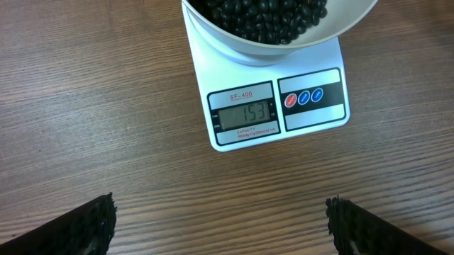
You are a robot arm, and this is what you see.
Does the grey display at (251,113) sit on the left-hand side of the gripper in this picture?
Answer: No.
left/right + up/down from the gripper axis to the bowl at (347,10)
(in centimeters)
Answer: 9.5 cm to the right, 7.6 cm up.
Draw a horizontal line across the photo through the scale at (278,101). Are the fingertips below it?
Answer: Yes.
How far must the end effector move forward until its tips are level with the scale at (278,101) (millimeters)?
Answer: 154 mm.
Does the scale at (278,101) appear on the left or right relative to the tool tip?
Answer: Right.
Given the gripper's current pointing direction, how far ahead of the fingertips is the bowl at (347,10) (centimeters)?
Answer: 13.2 cm.
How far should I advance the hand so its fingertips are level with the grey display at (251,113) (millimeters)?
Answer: 148 mm.
